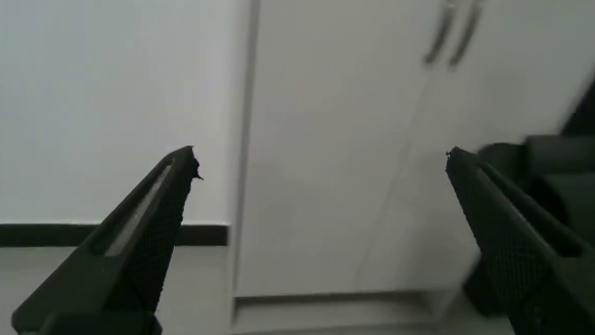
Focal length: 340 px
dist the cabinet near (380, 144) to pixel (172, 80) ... 0.367 m
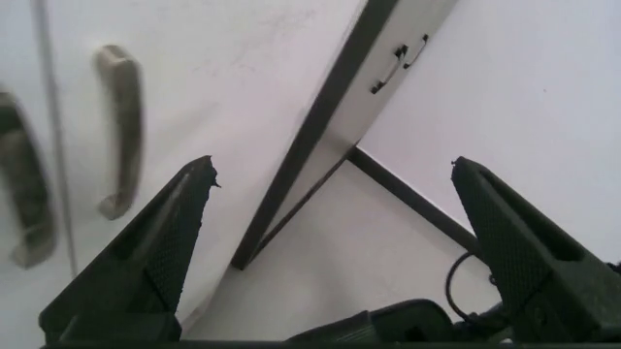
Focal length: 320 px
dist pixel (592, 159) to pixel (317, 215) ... 0.903 m
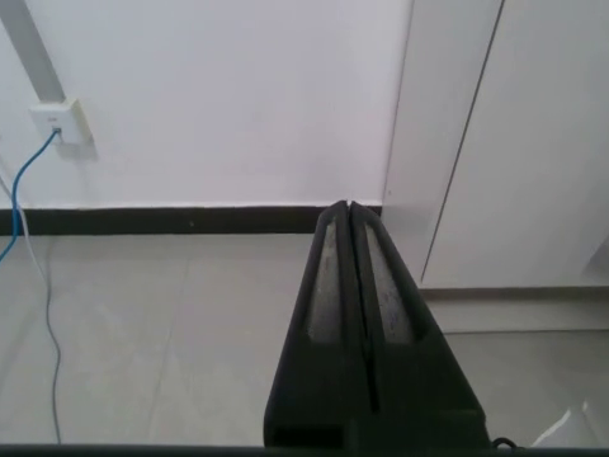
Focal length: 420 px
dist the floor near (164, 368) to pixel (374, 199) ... 0.417 m
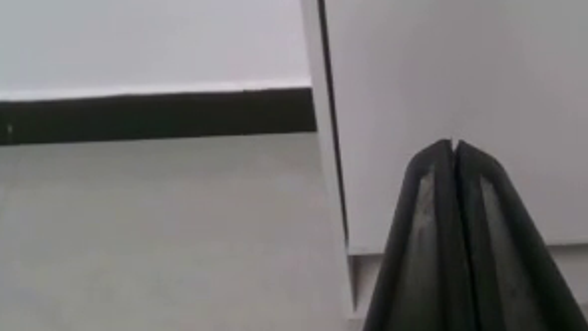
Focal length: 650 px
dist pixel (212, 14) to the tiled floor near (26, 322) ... 0.308 m
